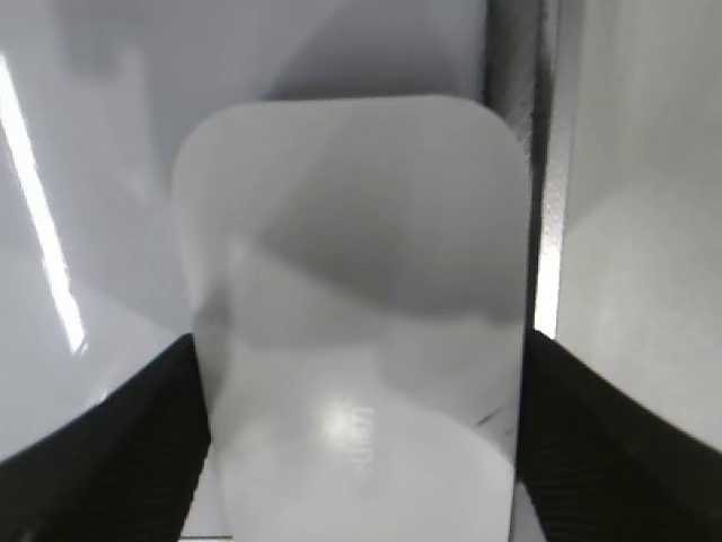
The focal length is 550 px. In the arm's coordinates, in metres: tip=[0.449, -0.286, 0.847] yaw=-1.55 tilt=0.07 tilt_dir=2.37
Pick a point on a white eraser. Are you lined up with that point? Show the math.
White eraser: pixel (355, 328)
Spot straight below the gripper: (358, 366)
Error right in the image ≈ 0.000 m
Error up in the image ≈ 0.018 m
Image right, in the arm's axes = (cos(yaw), sin(yaw)) = (cos(-1.55), sin(-1.55)) = (0.021, -1.000)
Image up, in the arm's axes = (-sin(yaw), cos(yaw)) = (1.000, 0.021)
Move = error right × image right + error up × image up = 0.000 × (0.021, -1.000) + 0.018 × (1.000, 0.021) = (0.018, 0.000) m
Goal = tip + move = (0.449, -0.286) + (0.018, 0.000) = (0.467, -0.286) m
Length of the move = √(0.018² + 0.000²) = 0.018 m
Lined up (within 0.02 m)? 0.018 < 0.02, so yes
